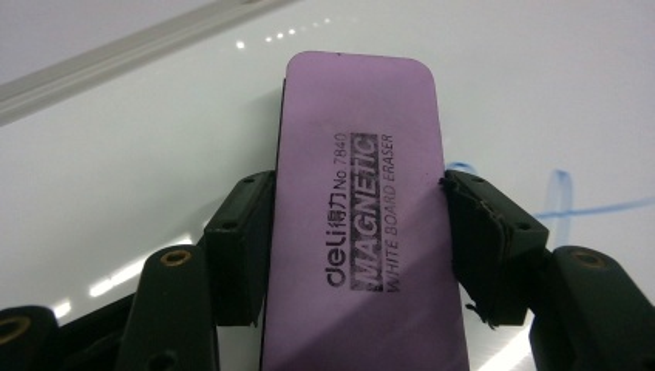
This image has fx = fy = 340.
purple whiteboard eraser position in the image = <363, 209>
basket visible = no
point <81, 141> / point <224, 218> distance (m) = 0.095
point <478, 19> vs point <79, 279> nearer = point <79, 279>
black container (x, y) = not in frame
